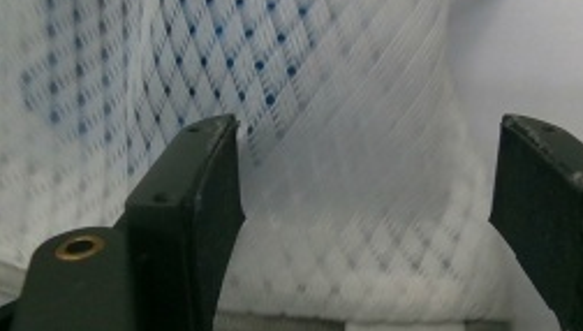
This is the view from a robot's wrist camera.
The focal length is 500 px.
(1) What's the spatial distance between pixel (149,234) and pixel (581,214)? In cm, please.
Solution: 6.4 centimetres
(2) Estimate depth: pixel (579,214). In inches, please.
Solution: 2.9 inches
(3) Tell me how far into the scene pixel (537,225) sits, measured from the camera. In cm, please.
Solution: 8.8 centimetres
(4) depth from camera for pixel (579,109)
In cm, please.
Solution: 14.0 centimetres
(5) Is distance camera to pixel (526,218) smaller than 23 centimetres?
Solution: Yes
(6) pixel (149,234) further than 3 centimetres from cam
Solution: Yes
